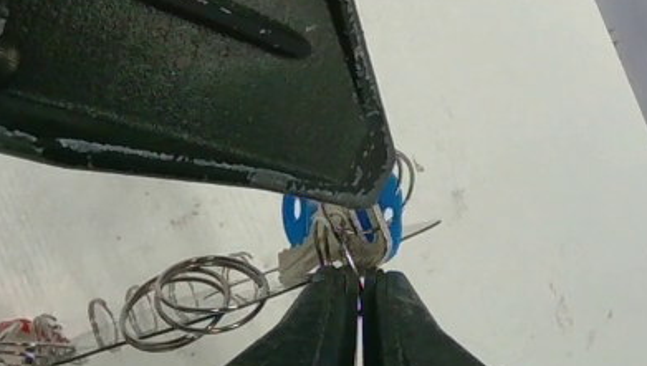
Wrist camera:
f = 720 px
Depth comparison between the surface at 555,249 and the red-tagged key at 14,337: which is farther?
The more distant is the surface at 555,249.
